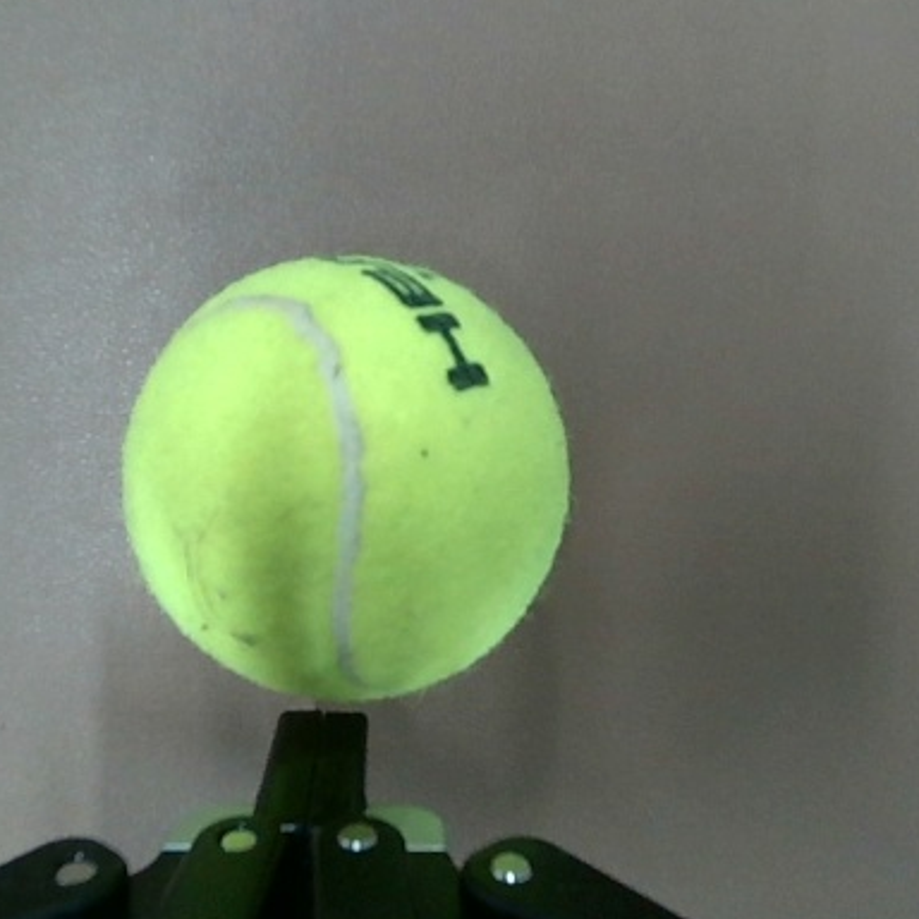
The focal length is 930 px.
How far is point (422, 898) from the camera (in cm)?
11.1
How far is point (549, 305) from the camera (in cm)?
17.4
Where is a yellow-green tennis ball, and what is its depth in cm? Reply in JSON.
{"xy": [348, 465], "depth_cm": 11.4}
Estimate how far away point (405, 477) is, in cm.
11.4
